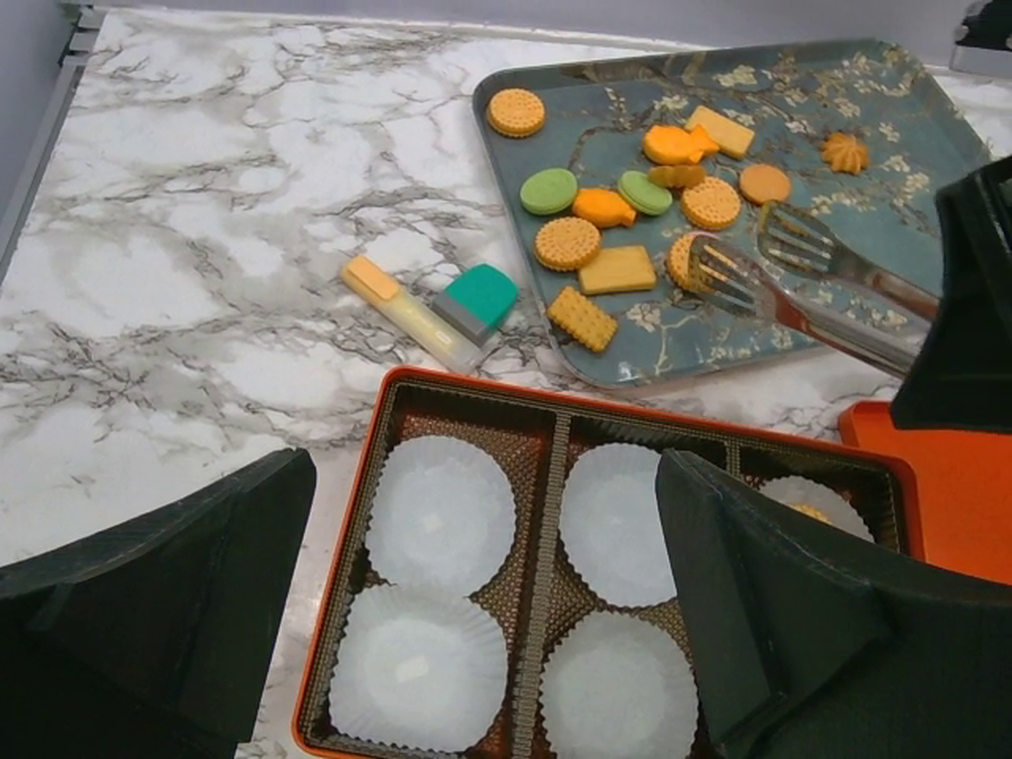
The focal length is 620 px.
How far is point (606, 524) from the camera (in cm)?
38.1
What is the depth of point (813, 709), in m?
0.076
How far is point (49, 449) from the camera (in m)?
0.373
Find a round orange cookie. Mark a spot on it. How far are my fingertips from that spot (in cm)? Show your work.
Where the fingertips would meet: pixel (482, 466), depth: about 14.9 cm
Round orange cookie: pixel (566, 244), depth: about 45.2 cm
Ahead = object depth - fingertip depth = 45.2 - 14.9 = 30.3 cm
Right of the fingertips: about 4.7 cm
Down from the fingertips: about -12.3 cm
Distance = sqrt(ahead^2 + right^2 + down^2) = sqrt(30.3^2 + 4.7^2 + (-12.3)^2) = 33.0 cm
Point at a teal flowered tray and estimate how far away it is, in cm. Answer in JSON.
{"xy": [796, 94], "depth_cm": 57.6}
